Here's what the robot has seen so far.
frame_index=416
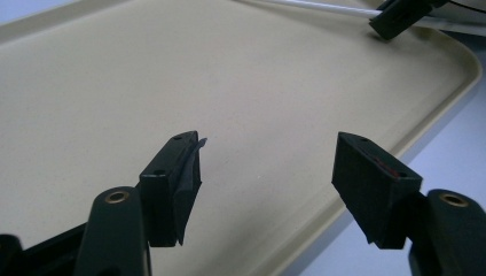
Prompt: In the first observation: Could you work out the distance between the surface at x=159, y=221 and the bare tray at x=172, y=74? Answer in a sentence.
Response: It's about 7.0 inches.

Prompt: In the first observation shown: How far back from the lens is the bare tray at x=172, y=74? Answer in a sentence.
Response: The camera is 8.9 inches from the bare tray at x=172, y=74.

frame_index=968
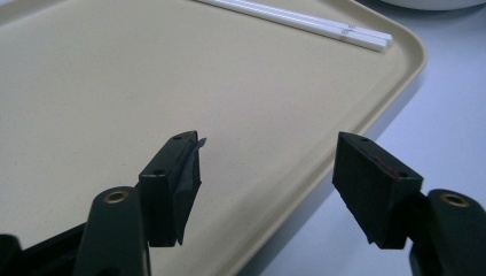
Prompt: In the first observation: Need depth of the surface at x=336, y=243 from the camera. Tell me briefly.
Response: About 6.0 inches from the camera.

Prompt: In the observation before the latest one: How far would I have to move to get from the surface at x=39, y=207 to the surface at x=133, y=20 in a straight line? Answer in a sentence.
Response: That's roughly 7.9 inches.

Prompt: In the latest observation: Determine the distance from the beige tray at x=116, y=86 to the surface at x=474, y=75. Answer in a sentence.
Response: I get 11.5 inches.

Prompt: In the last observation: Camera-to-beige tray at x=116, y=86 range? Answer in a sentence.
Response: That's 7.9 inches.

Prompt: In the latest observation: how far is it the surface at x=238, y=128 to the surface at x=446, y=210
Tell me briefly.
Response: Roughly 5.1 inches.

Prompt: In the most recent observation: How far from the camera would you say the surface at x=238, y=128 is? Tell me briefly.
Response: Estimated at 6.9 inches.

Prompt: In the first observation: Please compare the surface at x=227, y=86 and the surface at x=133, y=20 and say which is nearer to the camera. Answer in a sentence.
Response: The surface at x=227, y=86 is closest.

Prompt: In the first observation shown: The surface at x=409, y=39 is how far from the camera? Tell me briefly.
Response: Roughly 10.1 inches.

